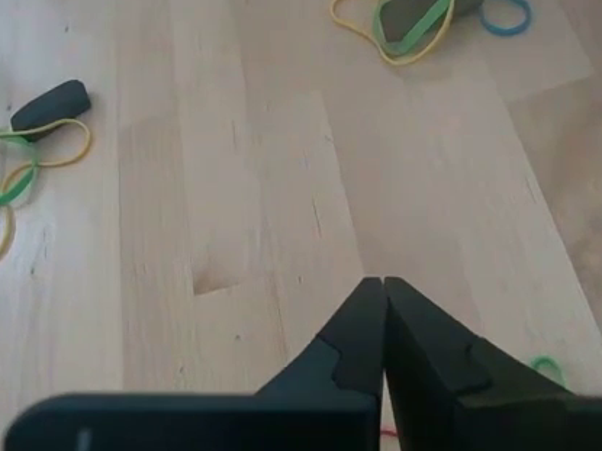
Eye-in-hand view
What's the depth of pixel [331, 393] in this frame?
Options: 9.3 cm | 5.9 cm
5.9 cm
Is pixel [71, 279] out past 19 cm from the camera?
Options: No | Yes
Yes
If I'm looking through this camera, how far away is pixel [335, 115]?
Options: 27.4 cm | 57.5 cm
27.4 cm
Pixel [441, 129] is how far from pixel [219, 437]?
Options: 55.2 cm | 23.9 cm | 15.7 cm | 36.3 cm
23.9 cm
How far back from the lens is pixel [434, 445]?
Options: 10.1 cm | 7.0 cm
7.0 cm
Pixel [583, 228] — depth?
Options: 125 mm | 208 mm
208 mm
